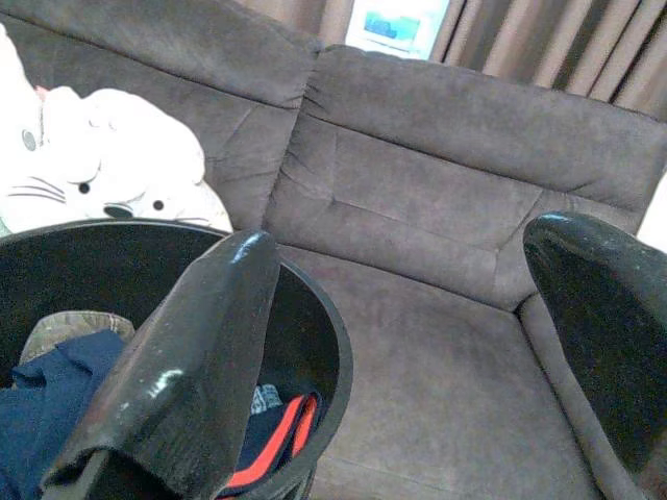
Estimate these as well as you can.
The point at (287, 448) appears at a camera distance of 29.3 cm.
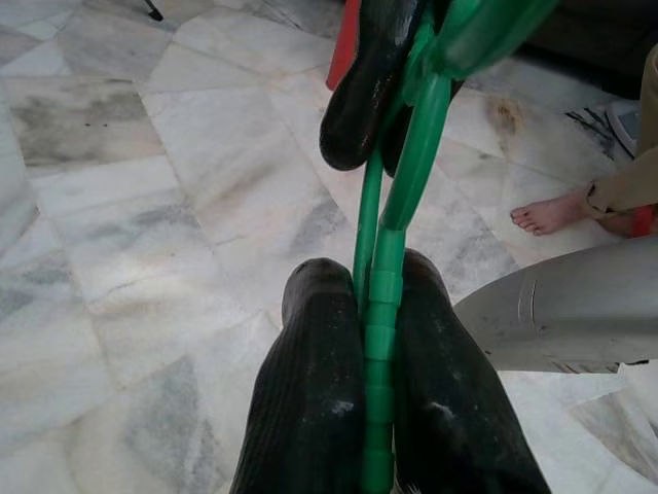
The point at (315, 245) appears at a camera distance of 95.5 cm.
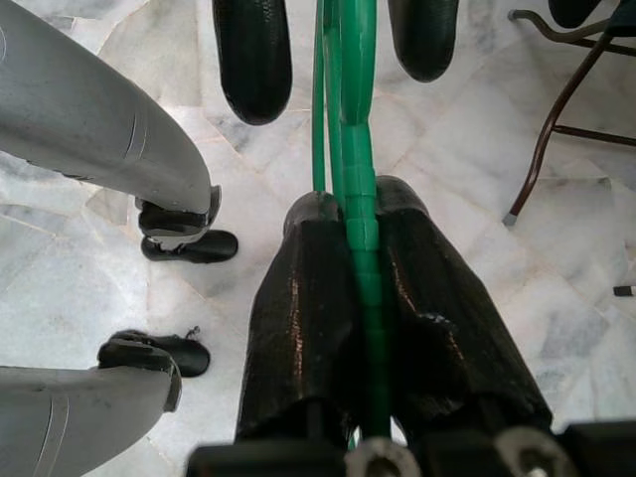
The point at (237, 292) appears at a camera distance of 69.3 cm.
